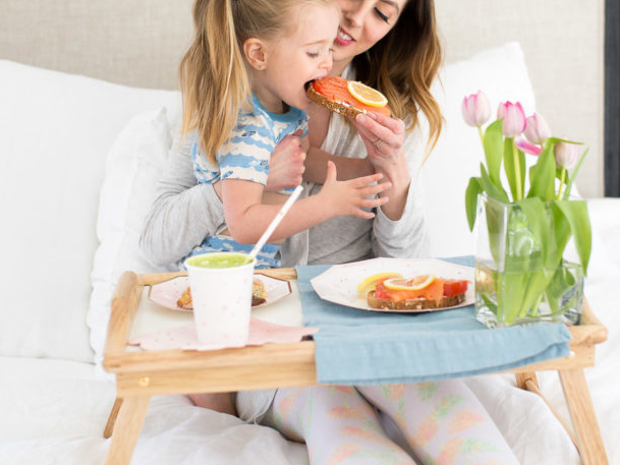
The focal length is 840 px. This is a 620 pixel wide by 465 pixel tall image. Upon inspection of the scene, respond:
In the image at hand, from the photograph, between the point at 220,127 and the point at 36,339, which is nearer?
the point at 220,127

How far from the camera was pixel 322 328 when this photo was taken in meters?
0.98

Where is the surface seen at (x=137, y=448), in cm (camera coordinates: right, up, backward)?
(-22, -27, -110)

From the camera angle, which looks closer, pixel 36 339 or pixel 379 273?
pixel 379 273

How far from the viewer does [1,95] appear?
5.38 ft

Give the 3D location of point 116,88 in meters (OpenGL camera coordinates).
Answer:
(-0.40, 0.30, -1.76)

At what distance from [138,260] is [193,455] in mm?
533

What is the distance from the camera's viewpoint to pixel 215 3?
128 cm

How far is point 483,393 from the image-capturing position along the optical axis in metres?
1.19

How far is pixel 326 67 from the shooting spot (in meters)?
1.29

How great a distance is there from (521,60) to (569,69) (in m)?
0.33

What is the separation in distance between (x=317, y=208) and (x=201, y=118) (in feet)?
0.78

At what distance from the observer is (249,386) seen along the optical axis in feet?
2.91

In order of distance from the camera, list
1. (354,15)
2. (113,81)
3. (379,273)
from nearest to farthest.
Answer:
(379,273) → (354,15) → (113,81)

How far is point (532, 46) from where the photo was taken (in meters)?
2.15

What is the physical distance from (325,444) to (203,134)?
1.66 feet

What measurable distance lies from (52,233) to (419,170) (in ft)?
2.22

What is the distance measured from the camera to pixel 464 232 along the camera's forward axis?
1682 millimetres

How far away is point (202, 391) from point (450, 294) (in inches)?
13.5

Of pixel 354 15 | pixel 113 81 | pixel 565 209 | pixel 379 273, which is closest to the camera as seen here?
pixel 565 209

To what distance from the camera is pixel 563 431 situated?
1070 mm

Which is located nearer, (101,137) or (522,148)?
(522,148)

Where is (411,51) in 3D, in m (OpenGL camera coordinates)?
(0.19, 0.34, -1.54)
